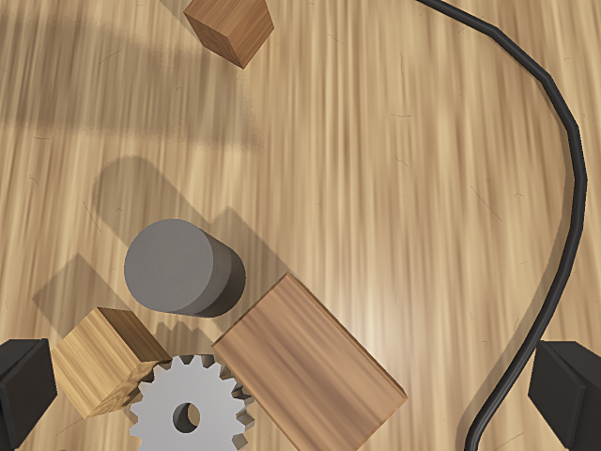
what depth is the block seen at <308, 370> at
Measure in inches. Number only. 7.5
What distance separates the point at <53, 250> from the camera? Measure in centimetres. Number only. 27.0
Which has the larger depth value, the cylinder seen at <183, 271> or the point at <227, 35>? point at <227, 35>
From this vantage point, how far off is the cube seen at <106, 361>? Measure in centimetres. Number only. 21.5
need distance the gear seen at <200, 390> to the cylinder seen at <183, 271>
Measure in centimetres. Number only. 6.0
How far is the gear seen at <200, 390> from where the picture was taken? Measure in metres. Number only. 0.222
